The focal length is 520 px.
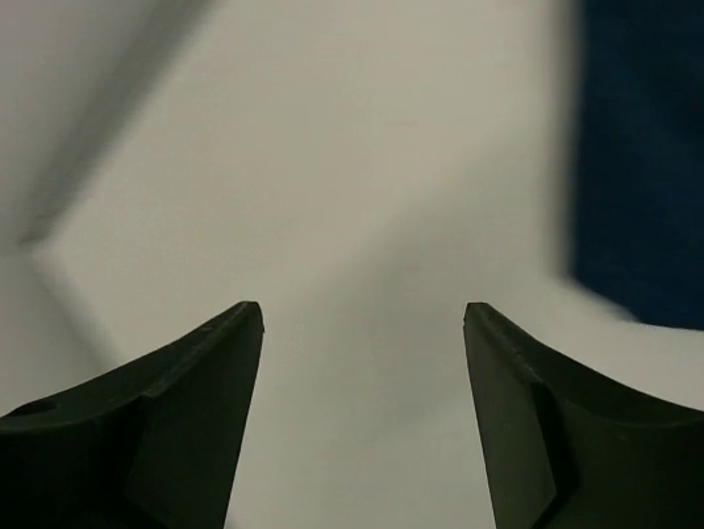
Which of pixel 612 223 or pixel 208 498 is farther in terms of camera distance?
pixel 612 223

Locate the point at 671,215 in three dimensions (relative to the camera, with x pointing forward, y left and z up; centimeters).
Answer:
(27.5, -17.8, 2.8)

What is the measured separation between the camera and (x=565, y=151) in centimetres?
29.3

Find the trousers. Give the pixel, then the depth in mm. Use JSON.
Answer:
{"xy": [694, 132], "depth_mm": 261}

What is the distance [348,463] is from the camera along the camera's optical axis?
0.408m

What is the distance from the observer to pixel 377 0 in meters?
0.320

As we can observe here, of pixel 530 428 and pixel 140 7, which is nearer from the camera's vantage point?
pixel 530 428

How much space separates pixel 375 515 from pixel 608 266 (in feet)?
0.864

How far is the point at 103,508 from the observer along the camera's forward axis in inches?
2.76

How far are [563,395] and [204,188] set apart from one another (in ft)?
1.214

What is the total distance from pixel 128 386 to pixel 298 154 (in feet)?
0.971

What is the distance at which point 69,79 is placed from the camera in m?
0.423

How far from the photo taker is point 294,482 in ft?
1.431

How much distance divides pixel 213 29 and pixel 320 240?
171mm

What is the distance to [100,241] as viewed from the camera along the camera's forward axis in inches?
18.41

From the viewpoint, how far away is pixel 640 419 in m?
0.063

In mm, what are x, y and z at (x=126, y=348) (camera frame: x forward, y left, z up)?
(484, 206, -77)

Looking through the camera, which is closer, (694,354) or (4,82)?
(694,354)
